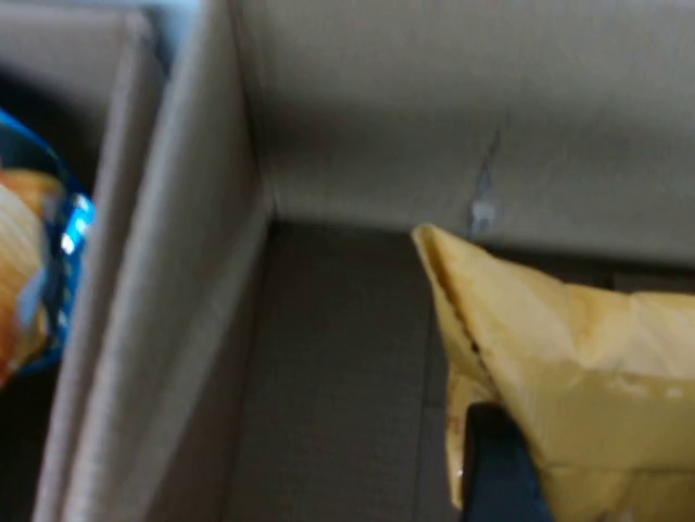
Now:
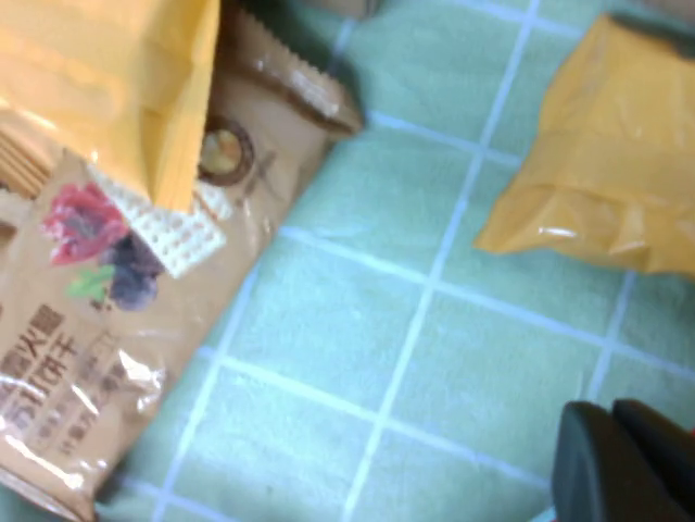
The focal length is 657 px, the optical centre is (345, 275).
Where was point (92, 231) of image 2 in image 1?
out of view
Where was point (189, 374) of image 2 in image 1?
out of view
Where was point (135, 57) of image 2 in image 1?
out of view
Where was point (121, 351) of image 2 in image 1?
out of view
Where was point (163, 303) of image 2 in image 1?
out of view
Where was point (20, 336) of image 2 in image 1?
out of view
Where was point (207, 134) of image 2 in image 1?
out of view
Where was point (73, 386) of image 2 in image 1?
out of view
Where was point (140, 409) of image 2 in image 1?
out of view
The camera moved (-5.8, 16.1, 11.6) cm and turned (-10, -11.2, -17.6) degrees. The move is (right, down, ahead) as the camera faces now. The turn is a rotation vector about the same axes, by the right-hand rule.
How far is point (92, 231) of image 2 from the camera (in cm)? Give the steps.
Match in image 1: out of view, so can't triangulate
Depth ≈ 16.7 cm
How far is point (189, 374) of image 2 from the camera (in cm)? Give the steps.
Match in image 1: out of view, so can't triangulate
Depth ≈ 18.4 cm
